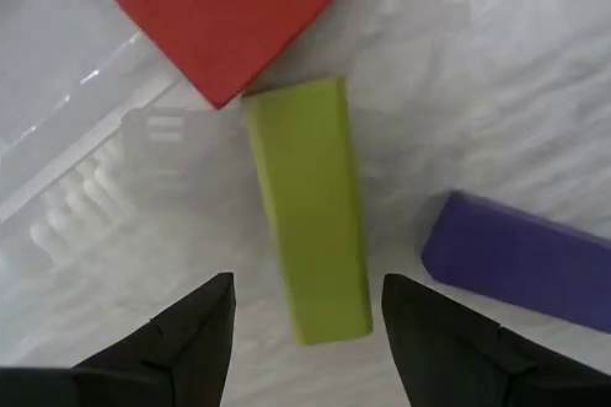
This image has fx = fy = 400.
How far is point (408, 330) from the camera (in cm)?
8.7
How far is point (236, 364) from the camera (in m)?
0.148
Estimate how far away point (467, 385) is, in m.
0.067
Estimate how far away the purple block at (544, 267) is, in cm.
11.8
